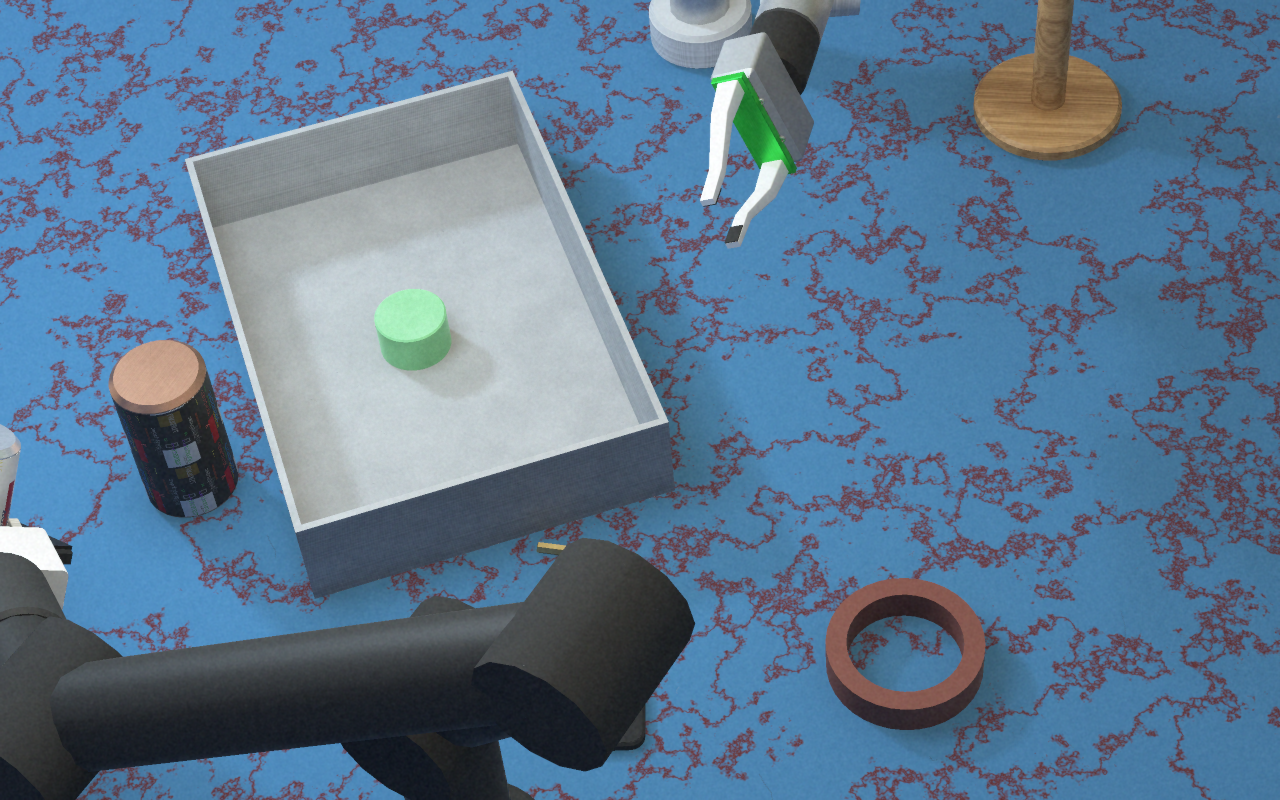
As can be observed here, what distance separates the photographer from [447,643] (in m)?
1.208

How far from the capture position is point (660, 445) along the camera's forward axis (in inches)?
64.57

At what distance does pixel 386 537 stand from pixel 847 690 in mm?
327

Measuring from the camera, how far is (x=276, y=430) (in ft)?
5.702

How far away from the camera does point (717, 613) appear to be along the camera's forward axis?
1.611 m

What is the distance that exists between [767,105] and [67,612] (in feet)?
1.933

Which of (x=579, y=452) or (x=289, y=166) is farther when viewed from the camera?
(x=289, y=166)

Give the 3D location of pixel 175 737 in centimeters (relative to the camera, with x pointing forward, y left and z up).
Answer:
(127.3, 24.6, -17.9)

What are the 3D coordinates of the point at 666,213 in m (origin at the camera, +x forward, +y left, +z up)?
(1.858, -0.020, 0.144)

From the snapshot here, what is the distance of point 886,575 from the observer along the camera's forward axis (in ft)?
5.322

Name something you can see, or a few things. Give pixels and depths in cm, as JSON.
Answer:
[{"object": "cylinder", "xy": [413, 329], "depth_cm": 174.7}]

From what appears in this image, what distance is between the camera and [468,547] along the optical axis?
1654 millimetres

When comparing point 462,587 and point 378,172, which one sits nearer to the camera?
point 462,587

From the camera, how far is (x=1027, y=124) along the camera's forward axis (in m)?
1.874

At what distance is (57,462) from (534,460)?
37.2cm

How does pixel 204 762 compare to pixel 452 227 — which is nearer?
pixel 204 762

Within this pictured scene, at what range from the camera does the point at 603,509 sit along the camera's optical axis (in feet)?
5.484

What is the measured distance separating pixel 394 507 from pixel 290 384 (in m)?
0.209
